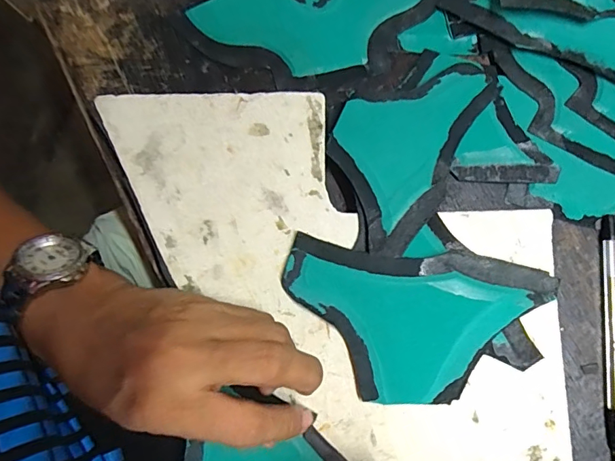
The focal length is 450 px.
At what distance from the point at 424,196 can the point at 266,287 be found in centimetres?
10.7

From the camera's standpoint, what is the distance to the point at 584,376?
0.258 metres

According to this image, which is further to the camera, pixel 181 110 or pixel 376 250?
pixel 181 110

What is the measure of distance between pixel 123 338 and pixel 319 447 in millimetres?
116

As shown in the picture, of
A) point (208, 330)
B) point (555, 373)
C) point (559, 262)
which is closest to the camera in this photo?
point (208, 330)

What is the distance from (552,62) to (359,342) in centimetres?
22.2

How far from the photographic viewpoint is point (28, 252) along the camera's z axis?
0.242 meters

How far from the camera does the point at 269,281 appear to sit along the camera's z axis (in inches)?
10.41

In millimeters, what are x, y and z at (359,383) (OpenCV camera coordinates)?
(29, 84, 247)

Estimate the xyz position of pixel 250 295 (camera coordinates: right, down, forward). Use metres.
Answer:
(-0.032, 0.038, 0.265)

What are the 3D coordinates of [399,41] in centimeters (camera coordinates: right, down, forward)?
(6.4, -13.1, 30.3)

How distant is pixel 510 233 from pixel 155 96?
23.5 cm

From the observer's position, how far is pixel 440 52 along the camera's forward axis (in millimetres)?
298

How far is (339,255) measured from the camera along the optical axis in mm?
254

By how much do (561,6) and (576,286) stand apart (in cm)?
17.8

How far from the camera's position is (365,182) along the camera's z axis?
0.880 feet

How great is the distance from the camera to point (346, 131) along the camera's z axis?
28.3cm

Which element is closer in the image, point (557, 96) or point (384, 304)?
point (384, 304)

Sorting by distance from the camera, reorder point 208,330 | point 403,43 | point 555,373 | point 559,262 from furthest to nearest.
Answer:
point 403,43 > point 559,262 > point 555,373 > point 208,330

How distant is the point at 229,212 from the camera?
0.892 ft

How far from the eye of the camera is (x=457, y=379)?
0.780ft

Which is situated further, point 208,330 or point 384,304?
point 384,304

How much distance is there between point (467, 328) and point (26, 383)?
0.213m
